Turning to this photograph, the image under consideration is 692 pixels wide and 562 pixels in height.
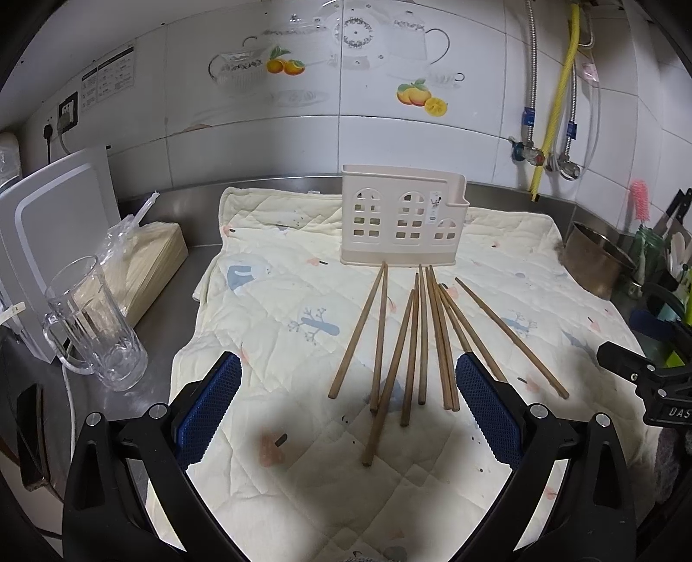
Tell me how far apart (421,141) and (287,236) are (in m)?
0.300

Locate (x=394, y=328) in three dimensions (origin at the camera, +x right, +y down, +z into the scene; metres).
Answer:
(0.053, 0.056, 0.300)

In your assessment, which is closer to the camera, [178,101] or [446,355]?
[446,355]

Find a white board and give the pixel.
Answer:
(48, 234)

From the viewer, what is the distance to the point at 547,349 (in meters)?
0.261

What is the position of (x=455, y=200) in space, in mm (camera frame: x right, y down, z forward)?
(175, -130, 401)

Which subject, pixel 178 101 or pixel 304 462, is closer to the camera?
pixel 304 462

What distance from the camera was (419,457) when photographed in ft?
0.575

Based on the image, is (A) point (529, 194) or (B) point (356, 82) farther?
(A) point (529, 194)

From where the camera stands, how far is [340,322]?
12.00 inches

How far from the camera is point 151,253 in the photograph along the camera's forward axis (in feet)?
1.093

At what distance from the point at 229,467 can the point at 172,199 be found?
1.513 feet

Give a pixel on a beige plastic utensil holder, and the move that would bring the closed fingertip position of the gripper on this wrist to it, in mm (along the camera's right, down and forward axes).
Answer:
(400, 221), offset (74, -117, 237)

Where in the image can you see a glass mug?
[93,320]

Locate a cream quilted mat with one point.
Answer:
(277,311)

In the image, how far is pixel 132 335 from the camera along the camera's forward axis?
22.5cm

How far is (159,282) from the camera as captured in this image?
1.108ft

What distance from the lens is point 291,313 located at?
313mm

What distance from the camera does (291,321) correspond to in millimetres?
301

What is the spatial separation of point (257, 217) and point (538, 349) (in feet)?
1.551

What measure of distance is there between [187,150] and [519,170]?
690mm
